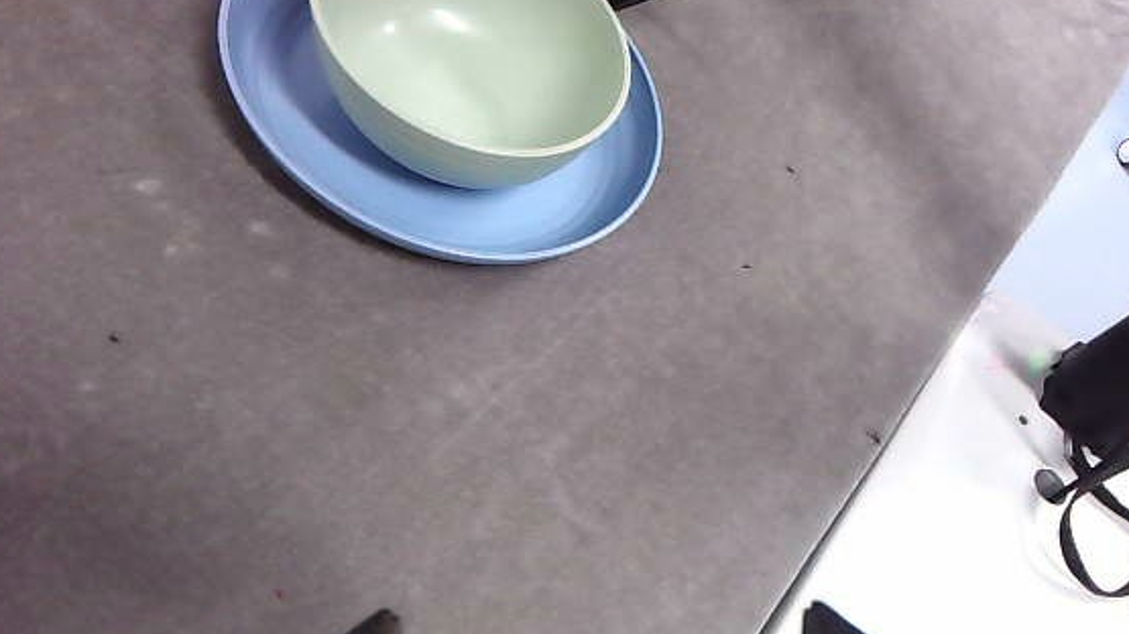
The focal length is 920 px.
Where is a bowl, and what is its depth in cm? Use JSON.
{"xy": [474, 53], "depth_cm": 46.0}
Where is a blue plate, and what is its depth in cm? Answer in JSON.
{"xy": [542, 218], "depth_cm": 43.1}
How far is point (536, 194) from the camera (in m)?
0.438
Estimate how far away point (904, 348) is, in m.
0.490
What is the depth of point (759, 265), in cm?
47.7
